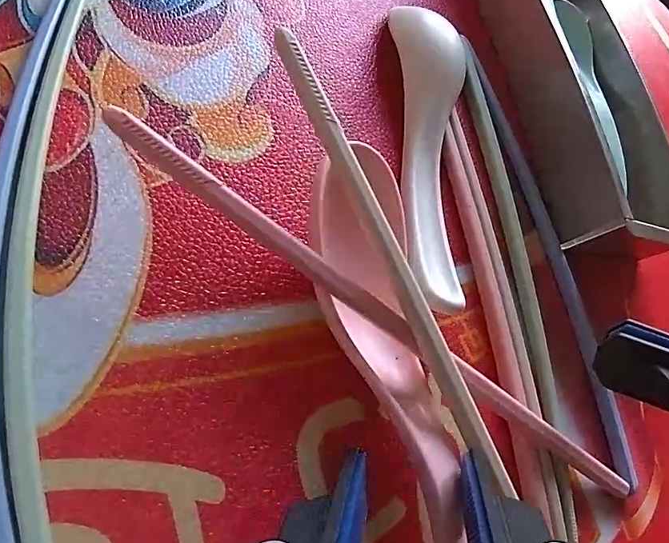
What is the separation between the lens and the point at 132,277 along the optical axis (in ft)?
0.384

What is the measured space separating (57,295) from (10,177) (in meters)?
0.035

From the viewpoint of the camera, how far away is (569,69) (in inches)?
7.22

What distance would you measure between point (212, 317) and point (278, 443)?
0.036 meters

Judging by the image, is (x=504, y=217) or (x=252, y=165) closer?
(x=252, y=165)

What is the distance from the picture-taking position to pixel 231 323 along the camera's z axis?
4.92 inches

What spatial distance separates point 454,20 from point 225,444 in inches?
8.61

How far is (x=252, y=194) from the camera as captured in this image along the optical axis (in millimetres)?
140

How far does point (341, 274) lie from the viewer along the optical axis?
0.126 metres

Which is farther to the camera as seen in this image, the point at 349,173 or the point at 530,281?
the point at 530,281

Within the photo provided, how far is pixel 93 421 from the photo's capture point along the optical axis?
10.1 centimetres

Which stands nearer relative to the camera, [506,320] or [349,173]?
[349,173]

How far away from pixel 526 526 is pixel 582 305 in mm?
132

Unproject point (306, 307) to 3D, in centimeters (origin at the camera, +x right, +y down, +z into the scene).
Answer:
(-0.8, 1.0, 13.6)

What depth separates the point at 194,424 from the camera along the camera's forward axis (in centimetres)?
11.2

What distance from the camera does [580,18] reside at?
0.841 ft

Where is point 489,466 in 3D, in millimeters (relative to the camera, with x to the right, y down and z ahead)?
(38, 48, 111)
